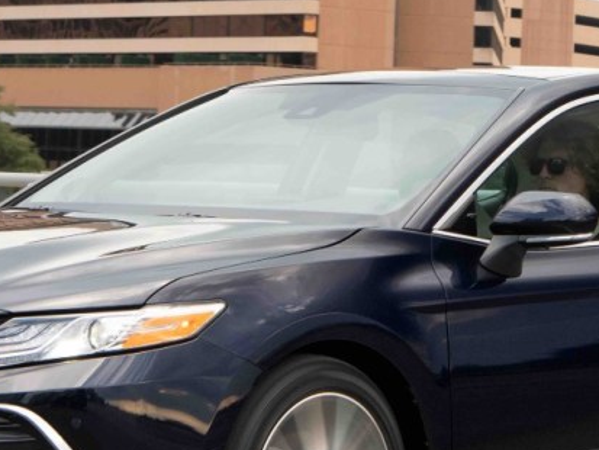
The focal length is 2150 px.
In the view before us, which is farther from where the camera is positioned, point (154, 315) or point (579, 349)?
point (579, 349)

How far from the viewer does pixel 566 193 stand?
5.86m

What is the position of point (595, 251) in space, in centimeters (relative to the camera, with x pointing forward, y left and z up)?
(606, -83, -8)

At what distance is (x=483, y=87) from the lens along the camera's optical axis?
6308 mm

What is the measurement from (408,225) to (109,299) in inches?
40.3

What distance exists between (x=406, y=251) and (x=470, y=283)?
8.5 inches

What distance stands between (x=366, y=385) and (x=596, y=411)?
85cm

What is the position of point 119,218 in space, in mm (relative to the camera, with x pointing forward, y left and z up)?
(5830, 488, 18)

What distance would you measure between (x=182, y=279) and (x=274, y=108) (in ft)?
5.20

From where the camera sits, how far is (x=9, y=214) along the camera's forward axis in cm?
614

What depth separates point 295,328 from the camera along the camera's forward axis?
5177 mm

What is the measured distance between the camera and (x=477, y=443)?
564cm

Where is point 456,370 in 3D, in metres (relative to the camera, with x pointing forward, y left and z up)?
(5.57, -0.40, -0.38)

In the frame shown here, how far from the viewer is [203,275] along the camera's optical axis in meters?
5.11

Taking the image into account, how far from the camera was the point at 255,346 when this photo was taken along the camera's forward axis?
5.08 metres

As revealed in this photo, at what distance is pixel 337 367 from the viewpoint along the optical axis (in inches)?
210

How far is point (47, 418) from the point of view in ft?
15.7

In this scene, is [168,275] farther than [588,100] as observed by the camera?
No

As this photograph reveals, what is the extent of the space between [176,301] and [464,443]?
1017mm

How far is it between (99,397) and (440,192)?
1.35 metres

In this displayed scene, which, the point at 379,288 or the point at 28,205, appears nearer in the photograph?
the point at 379,288
